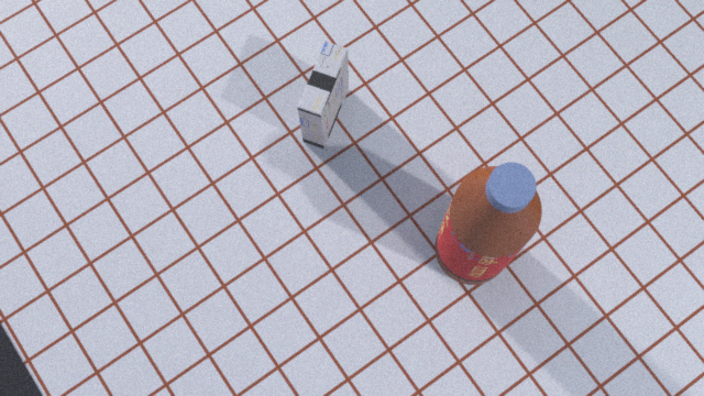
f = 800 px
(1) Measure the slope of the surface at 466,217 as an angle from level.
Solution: Approx. 63°
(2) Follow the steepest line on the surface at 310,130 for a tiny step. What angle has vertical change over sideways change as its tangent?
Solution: Approx. 90°
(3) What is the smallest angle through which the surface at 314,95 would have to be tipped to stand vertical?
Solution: Approx. 90°
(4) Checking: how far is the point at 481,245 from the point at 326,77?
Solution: Approx. 7.5 inches
